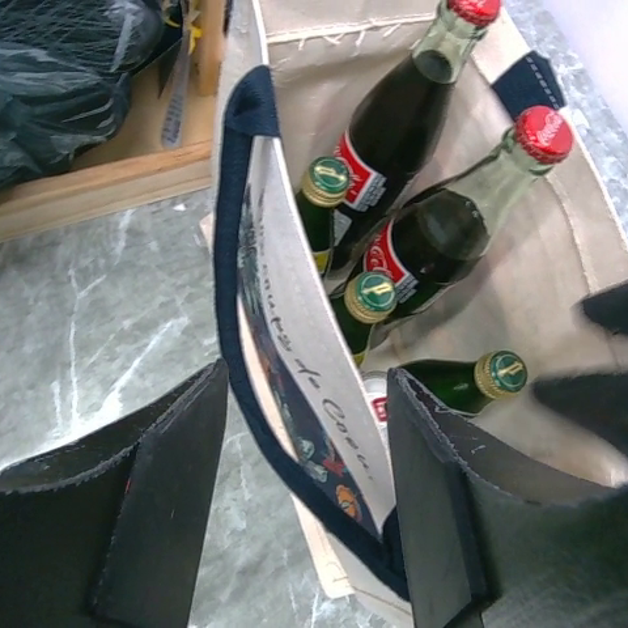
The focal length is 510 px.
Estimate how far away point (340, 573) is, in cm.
40.5
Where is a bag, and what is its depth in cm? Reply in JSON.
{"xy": [297, 71], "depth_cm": 29.7}
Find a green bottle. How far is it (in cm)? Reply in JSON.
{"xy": [326, 179], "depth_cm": 30.2}
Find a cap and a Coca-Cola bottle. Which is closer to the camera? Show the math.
Cap: pixel (542, 130), depth: about 22.5 cm
Coca-Cola bottle: pixel (390, 138), depth: about 31.5 cm
Depths: 22.5 < 31.5
Answer: cap
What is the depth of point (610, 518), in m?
0.039
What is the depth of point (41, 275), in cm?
42.0
